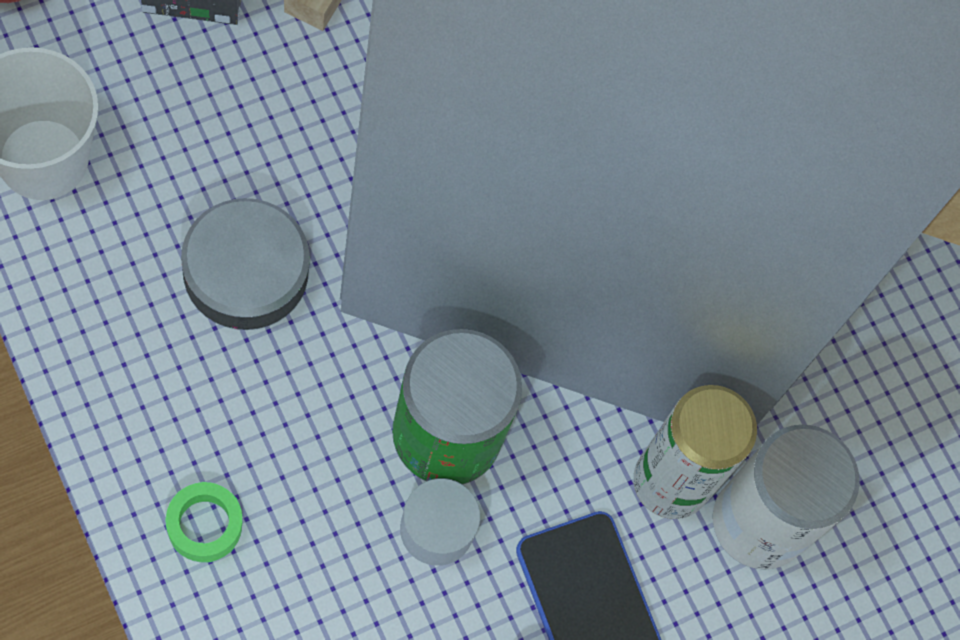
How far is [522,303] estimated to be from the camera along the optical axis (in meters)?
1.168

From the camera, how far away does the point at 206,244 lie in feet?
4.108

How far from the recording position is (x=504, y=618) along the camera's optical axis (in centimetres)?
122.4

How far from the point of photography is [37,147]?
1.296 m

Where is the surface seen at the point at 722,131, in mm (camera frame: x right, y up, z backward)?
(115, 90, -896)

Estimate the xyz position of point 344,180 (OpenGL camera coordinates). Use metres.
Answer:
(-0.095, 0.097, -1.317)

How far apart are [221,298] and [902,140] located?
0.534 meters

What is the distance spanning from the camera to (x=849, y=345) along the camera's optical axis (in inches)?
51.81

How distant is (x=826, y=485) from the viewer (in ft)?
3.772

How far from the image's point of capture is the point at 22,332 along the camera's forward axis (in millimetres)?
1254

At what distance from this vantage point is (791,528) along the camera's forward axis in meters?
1.148

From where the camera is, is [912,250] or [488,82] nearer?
[488,82]

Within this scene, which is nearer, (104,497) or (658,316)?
(658,316)

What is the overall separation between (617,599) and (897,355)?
0.890 ft

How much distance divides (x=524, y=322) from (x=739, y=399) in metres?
0.146

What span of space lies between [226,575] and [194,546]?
31mm

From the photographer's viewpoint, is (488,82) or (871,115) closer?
(871,115)

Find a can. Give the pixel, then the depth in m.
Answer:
(786, 497), 1.144 m
